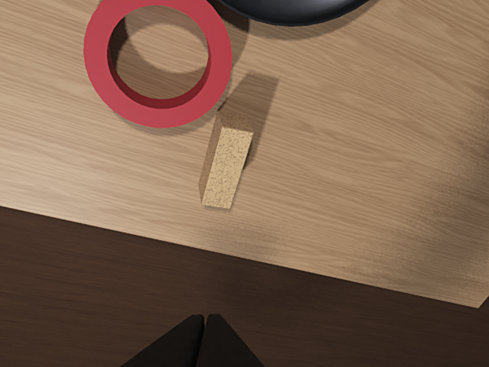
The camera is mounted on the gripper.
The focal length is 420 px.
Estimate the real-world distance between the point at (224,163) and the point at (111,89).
104mm.

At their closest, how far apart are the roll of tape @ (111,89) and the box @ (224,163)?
13mm.

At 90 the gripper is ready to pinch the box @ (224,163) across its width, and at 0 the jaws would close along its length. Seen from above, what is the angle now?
73 deg.

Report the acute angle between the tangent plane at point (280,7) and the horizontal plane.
29 deg.

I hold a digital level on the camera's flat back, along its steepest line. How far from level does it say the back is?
32 deg.

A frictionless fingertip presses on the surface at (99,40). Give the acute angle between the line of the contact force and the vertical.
0 deg.

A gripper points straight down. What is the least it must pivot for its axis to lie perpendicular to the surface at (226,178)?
0 deg.

